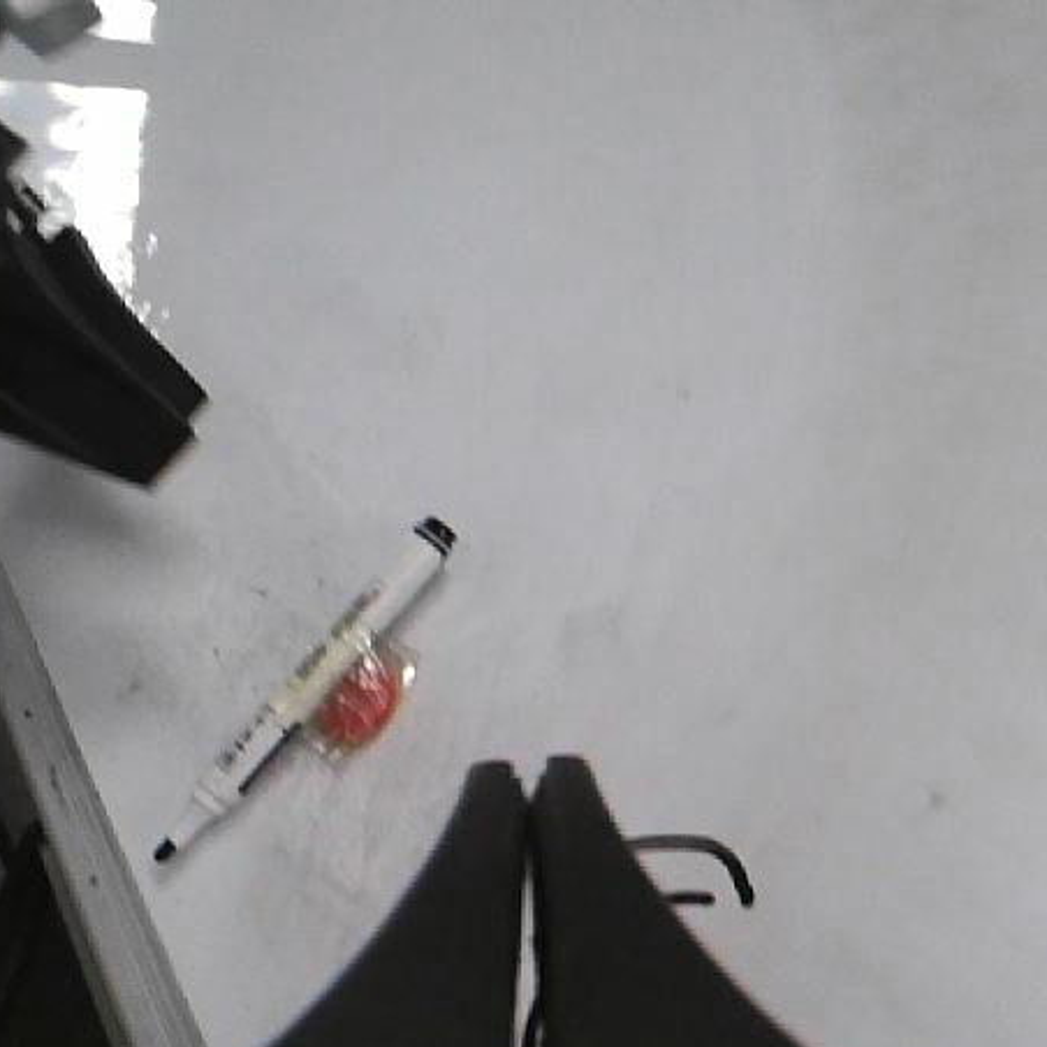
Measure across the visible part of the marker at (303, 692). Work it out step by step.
Physical size ≈ 14.1 cm
Endpoints: (158, 860), (448, 526)
Size in the image = √((448 − 158)² + (860 − 526)²) = 442 px
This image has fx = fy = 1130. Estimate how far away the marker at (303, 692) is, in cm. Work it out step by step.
Distance = focal length × physical size ÷ size in the image = 1130 × 14.1 ÷ 442 = 36.0 cm
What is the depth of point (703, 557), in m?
0.366
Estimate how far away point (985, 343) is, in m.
0.372
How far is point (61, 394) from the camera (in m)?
0.298
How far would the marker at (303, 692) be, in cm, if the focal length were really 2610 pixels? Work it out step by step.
Distance = focal length × physical size ÷ size in the image = 2610 × 14.1 ÷ 442 = 83.3 cm
